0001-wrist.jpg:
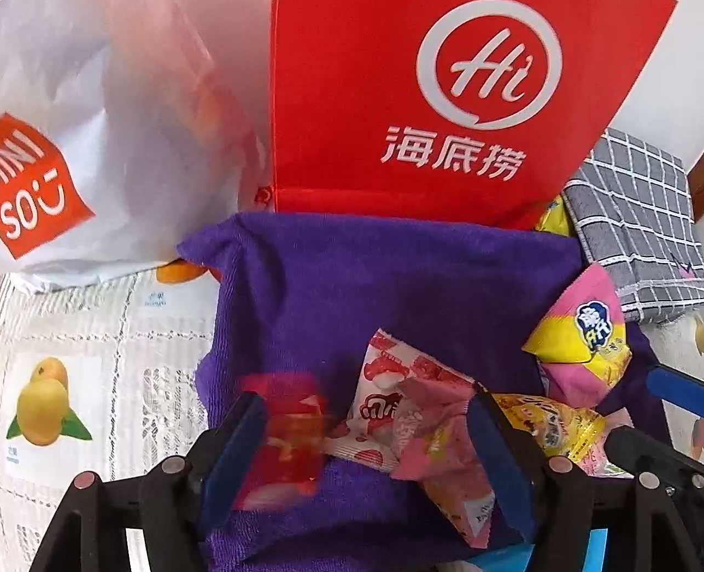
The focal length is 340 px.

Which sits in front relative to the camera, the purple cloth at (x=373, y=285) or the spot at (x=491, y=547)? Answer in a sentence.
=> Of the purple cloth at (x=373, y=285) and the spot at (x=491, y=547), the shallower in depth is the spot at (x=491, y=547).
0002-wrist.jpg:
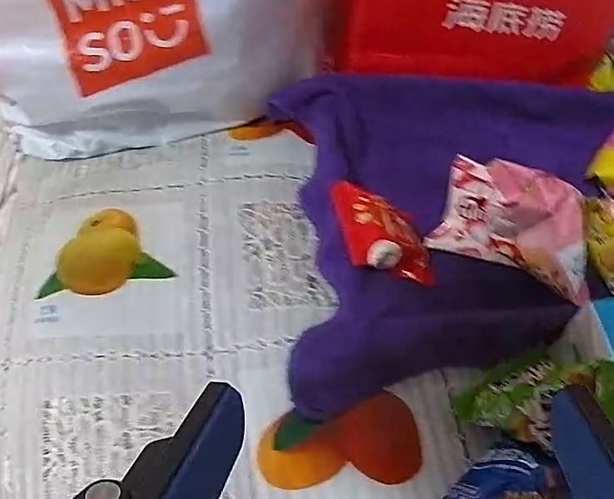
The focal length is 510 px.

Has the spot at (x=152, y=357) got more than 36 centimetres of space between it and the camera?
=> no
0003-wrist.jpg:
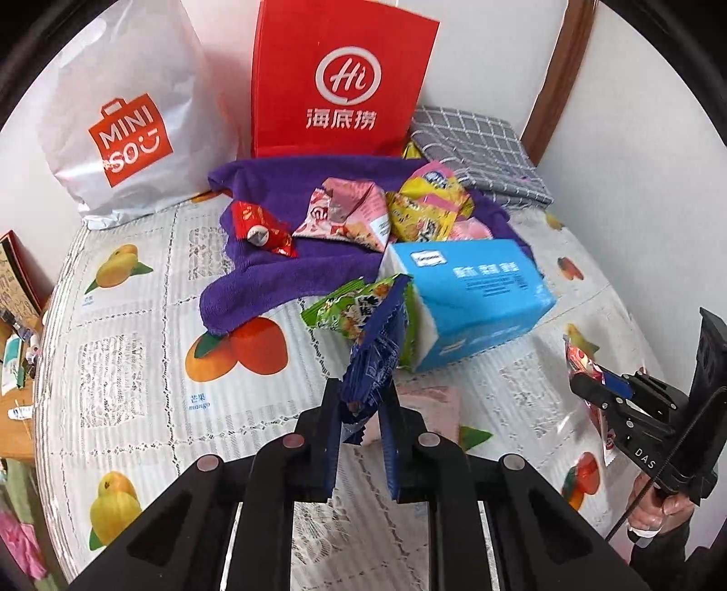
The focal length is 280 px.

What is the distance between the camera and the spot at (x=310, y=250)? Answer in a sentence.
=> Along the camera's viewing axis, the spot at (x=310, y=250) is 26.5 centimetres out.
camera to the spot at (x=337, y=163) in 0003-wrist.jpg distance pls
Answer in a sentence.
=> The depth at the spot at (x=337, y=163) in 0003-wrist.jpg is 34.5 centimetres.
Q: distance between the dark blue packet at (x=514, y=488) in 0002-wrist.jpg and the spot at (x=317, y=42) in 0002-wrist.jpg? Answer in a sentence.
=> In the real scene, the dark blue packet at (x=514, y=488) in 0002-wrist.jpg and the spot at (x=317, y=42) in 0002-wrist.jpg are separated by 33.1 centimetres, point to point.
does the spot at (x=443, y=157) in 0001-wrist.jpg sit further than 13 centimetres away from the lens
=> yes
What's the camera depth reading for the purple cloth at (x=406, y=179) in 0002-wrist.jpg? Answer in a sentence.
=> The purple cloth at (x=406, y=179) in 0002-wrist.jpg lies at roughly 34.7 centimetres from the camera.
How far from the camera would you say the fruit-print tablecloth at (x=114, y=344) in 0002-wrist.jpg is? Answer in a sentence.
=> As far as I can tell, the fruit-print tablecloth at (x=114, y=344) in 0002-wrist.jpg is 26.8 centimetres from the camera.
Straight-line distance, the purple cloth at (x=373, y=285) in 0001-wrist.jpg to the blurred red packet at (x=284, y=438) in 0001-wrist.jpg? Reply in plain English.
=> Straight-line distance, the purple cloth at (x=373, y=285) in 0001-wrist.jpg to the blurred red packet at (x=284, y=438) in 0001-wrist.jpg: 11.8 centimetres.
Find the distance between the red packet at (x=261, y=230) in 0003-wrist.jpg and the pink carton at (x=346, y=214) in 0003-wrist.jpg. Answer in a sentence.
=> A string stretched from the red packet at (x=261, y=230) in 0003-wrist.jpg to the pink carton at (x=346, y=214) in 0003-wrist.jpg would measure 7.6 centimetres.
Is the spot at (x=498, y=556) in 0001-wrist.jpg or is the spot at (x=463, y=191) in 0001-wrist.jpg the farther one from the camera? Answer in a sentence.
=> Of the spot at (x=498, y=556) in 0001-wrist.jpg and the spot at (x=463, y=191) in 0001-wrist.jpg, the one with the larger depth is the spot at (x=463, y=191) in 0001-wrist.jpg.
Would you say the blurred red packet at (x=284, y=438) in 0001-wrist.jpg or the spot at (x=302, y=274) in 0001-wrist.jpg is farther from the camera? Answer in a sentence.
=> Comparing the spot at (x=302, y=274) in 0001-wrist.jpg and the blurred red packet at (x=284, y=438) in 0001-wrist.jpg, the more distant object is the spot at (x=302, y=274) in 0001-wrist.jpg.
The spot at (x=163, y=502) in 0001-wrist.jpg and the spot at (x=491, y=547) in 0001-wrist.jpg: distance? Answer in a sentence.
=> The Euclidean distance from the spot at (x=163, y=502) in 0001-wrist.jpg to the spot at (x=491, y=547) in 0001-wrist.jpg measures 15.1 centimetres.
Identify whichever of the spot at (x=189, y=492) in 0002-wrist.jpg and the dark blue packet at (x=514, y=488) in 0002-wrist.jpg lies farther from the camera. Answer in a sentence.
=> Measured from the camera, the farther of the spot at (x=189, y=492) in 0002-wrist.jpg and the dark blue packet at (x=514, y=488) in 0002-wrist.jpg is the dark blue packet at (x=514, y=488) in 0002-wrist.jpg.
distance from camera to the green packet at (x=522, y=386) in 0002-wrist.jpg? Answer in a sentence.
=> The distance from the camera to the green packet at (x=522, y=386) in 0002-wrist.jpg comes out to 22.4 centimetres.
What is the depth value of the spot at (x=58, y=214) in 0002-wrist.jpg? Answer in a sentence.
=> The z-distance from the camera to the spot at (x=58, y=214) in 0002-wrist.jpg is 32.0 centimetres.
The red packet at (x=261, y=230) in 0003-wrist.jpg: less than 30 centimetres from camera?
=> yes
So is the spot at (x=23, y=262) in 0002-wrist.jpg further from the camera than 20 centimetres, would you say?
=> yes
